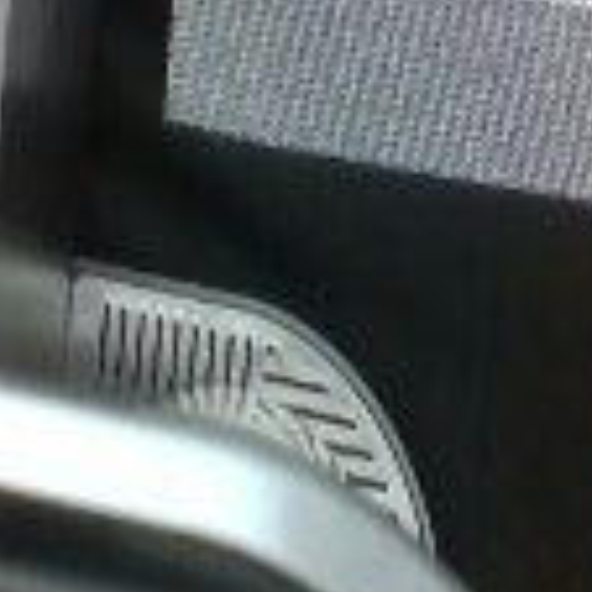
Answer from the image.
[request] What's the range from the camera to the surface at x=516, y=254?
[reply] about 0.425 meters
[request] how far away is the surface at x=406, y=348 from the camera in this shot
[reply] about 0.424 meters
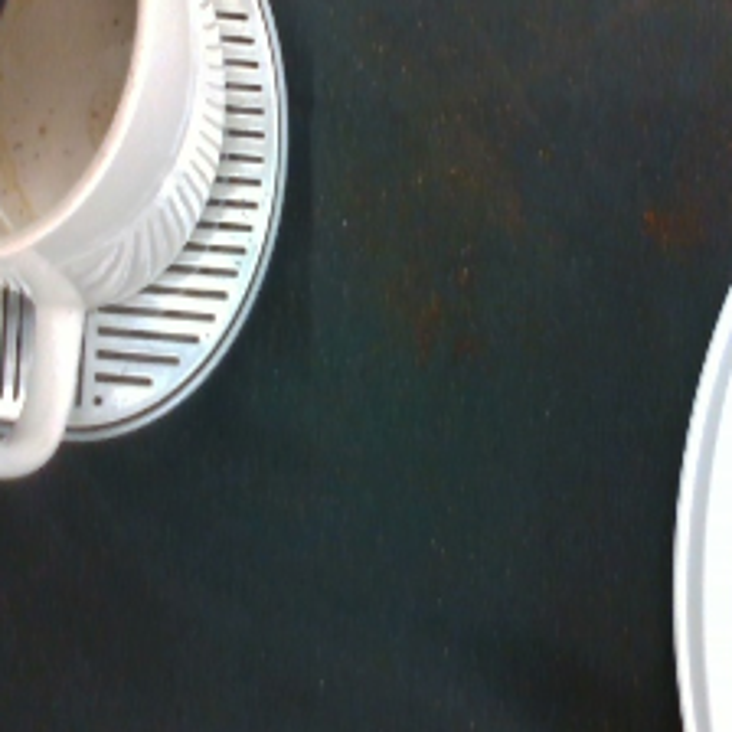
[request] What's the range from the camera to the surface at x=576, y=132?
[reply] about 0.322 meters
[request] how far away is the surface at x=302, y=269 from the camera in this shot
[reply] about 0.319 meters
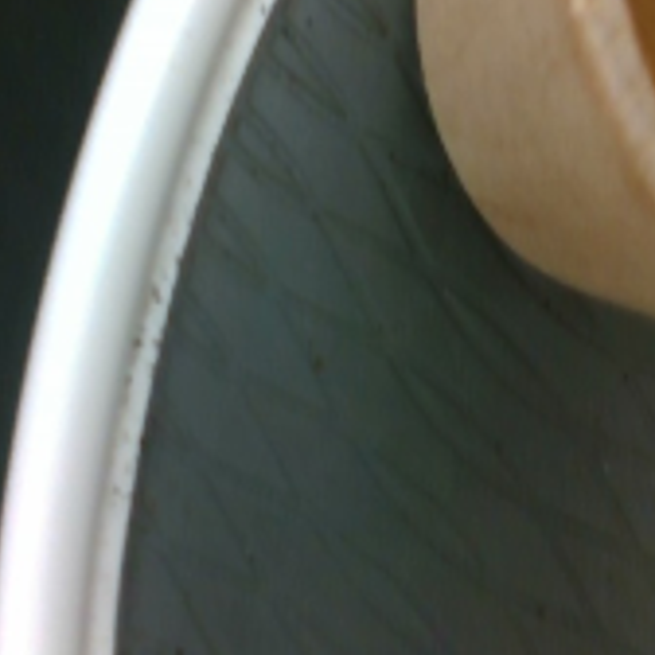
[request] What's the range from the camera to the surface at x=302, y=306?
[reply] about 0.143 meters
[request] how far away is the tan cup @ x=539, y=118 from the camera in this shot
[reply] about 0.090 meters
